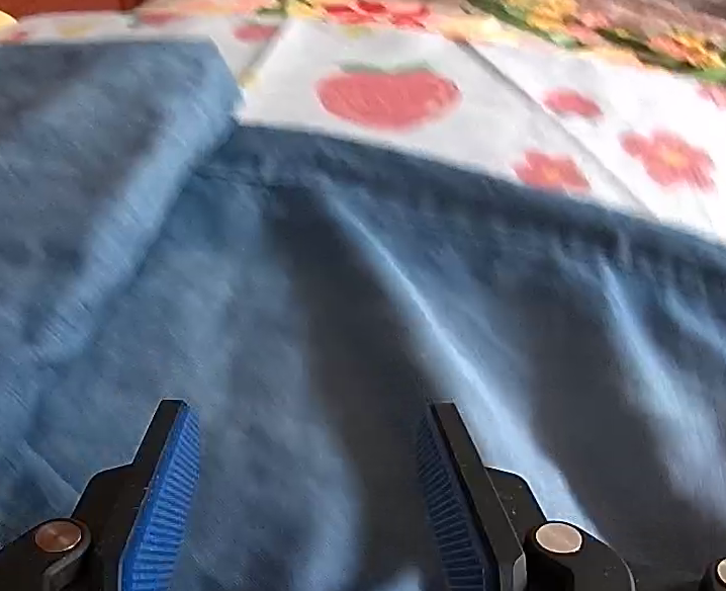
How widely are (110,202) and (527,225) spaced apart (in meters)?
0.172

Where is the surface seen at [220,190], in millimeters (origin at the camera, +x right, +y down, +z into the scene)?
(-64, -47, 274)

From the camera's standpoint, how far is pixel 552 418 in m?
0.211

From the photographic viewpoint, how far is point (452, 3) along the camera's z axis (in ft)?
3.870

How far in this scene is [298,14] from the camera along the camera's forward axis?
3.703 ft

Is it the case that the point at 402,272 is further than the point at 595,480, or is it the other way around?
the point at 402,272

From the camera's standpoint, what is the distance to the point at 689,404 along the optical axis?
207 mm

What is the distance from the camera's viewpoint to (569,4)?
119.9 centimetres

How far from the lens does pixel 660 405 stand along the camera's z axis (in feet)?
0.669

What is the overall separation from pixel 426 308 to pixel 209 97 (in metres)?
0.145

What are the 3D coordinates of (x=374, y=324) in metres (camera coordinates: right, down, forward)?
(0.004, 0.011, 0.229)

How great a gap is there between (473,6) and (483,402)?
3.812ft

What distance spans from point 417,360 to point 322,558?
2.99 inches

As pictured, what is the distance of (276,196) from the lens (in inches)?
10.77

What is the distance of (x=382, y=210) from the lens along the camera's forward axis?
26.9 cm

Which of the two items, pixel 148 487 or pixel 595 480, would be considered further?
pixel 595 480

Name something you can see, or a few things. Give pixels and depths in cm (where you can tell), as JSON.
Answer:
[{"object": "blue jeans", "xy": [415, 341], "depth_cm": 22.1}, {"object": "bed", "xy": [666, 139]}]

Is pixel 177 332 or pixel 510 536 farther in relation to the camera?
pixel 177 332
